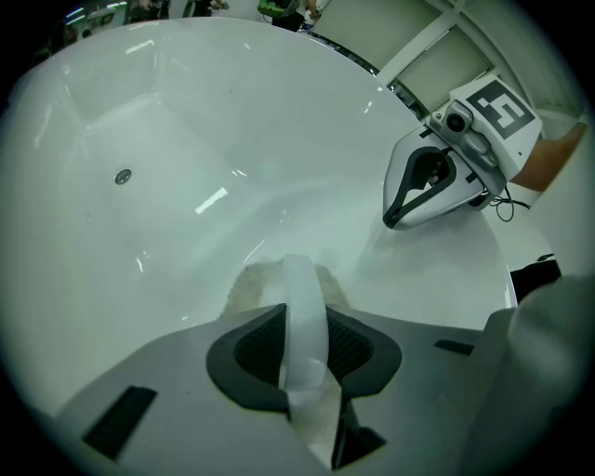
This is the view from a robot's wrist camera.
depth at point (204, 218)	36cm
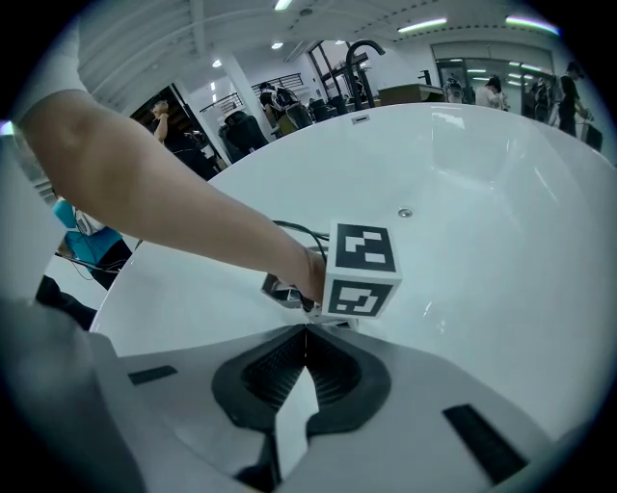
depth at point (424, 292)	35cm
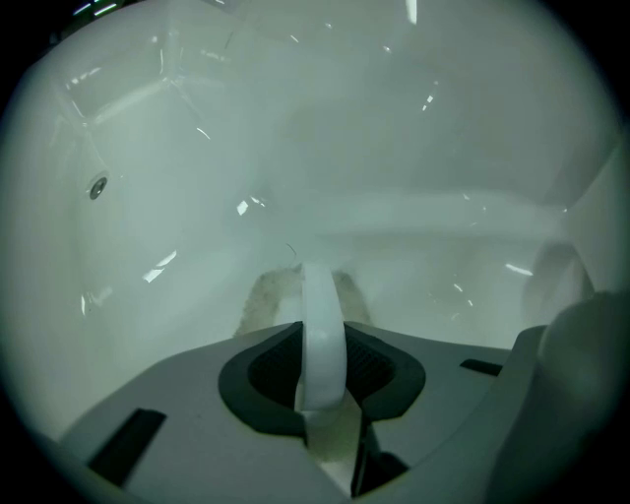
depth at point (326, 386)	7cm
